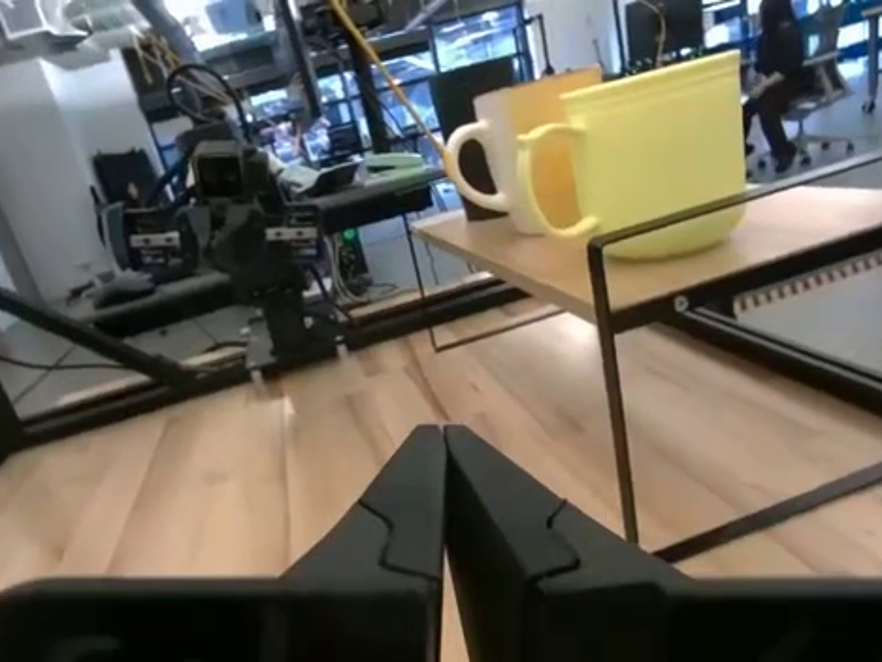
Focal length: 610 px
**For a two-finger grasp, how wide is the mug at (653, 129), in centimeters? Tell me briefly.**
A gripper closing on the mug at (653, 129) needs an opening of about 6.9 cm.

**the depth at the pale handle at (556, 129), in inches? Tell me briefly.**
The range from the camera to the pale handle at (556, 129) is 12.3 in.

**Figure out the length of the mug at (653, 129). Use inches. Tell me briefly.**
Taking its longest dimension, the mug at (653, 129) measures about 4.4 in.

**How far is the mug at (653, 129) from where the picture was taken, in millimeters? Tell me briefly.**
In this image, the depth of the mug at (653, 129) is roughly 293 mm.

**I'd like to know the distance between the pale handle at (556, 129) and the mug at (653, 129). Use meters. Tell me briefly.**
The estimated distance from the mug at (653, 129) to the pale handle at (556, 129) is 0.046 m.

